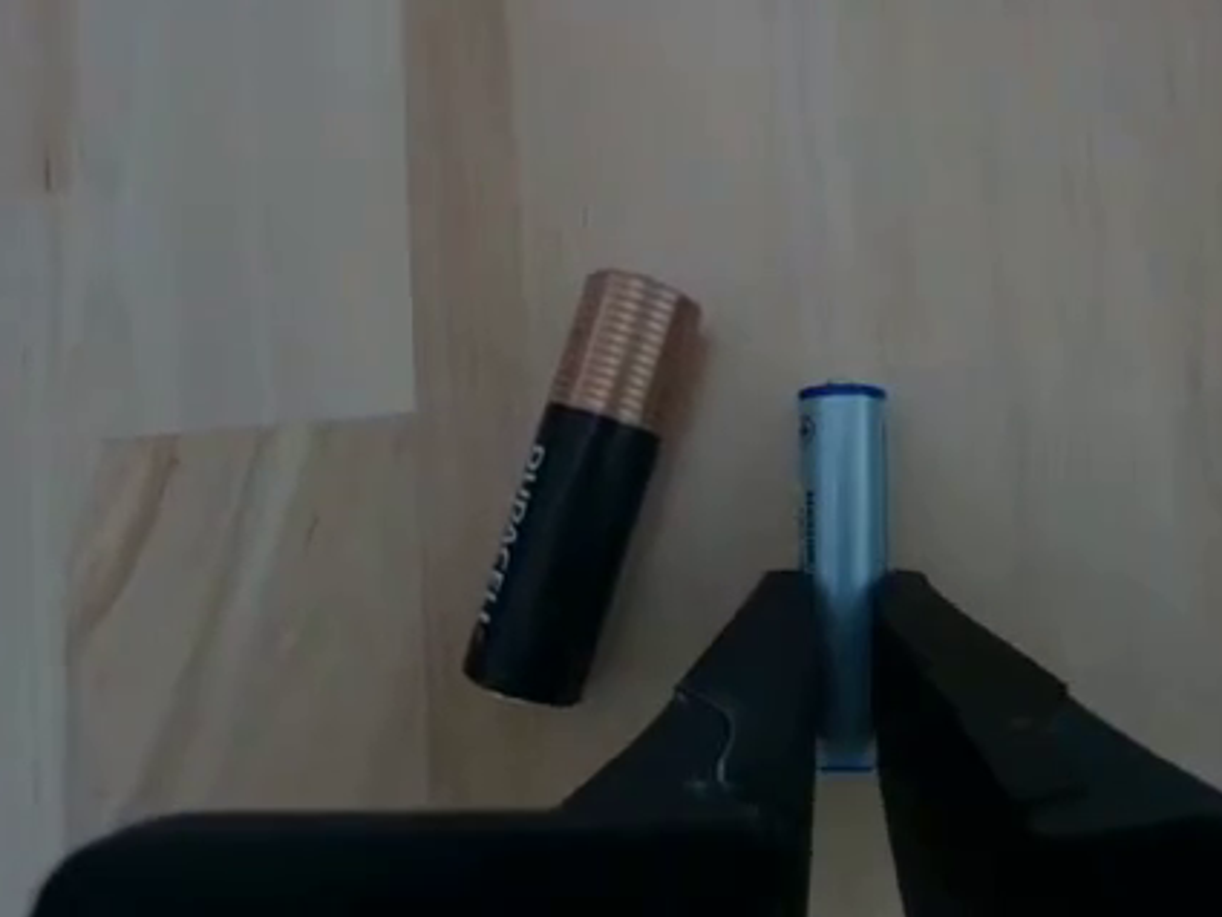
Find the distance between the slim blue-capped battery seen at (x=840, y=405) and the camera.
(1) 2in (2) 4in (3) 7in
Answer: (2)
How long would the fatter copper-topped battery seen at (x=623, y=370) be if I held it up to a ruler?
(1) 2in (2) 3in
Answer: (1)
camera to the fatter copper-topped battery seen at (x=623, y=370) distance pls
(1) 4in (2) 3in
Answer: (1)
